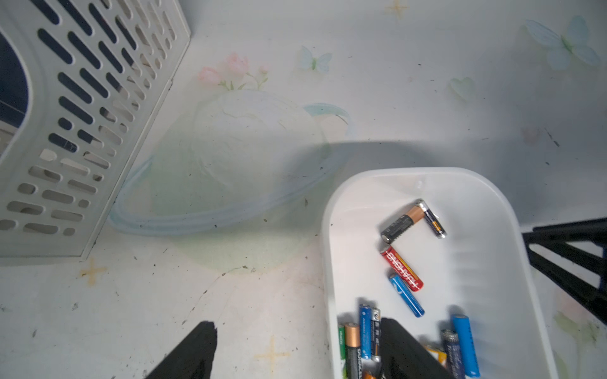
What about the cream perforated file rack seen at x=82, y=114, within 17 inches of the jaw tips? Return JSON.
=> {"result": true}
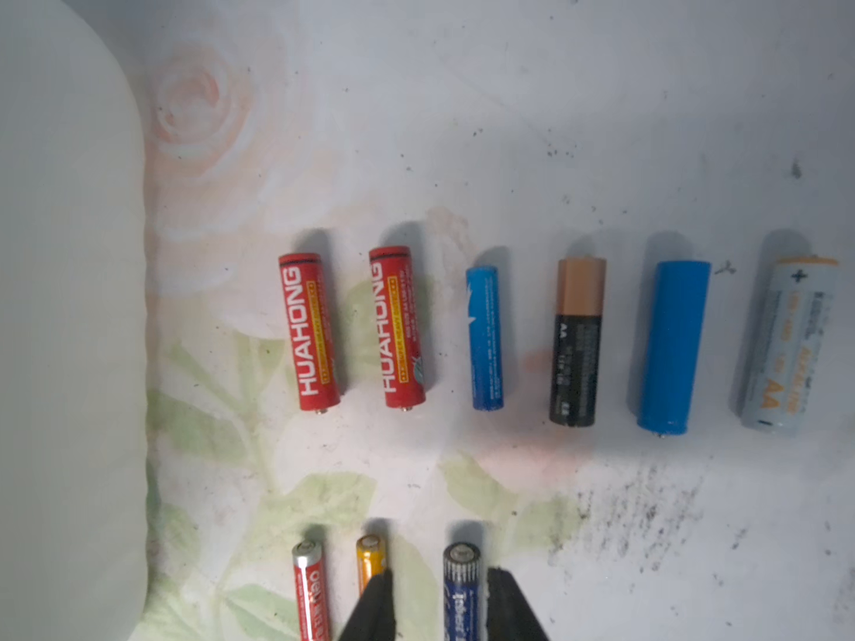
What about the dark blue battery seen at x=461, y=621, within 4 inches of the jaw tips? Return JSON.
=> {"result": true}
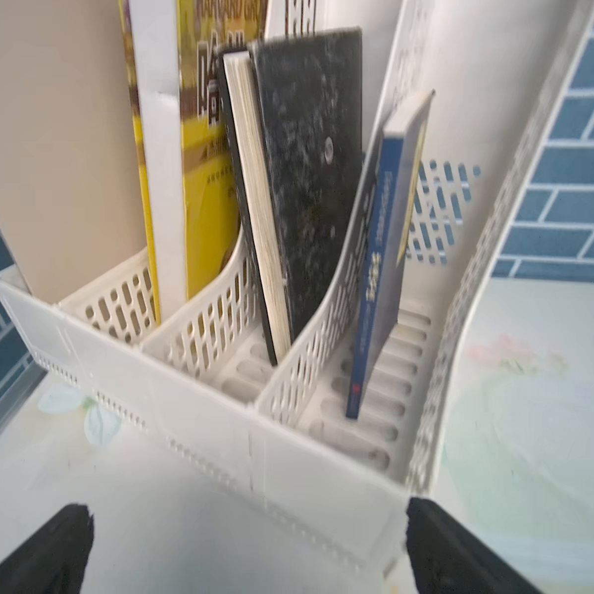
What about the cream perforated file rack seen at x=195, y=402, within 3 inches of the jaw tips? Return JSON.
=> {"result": false}
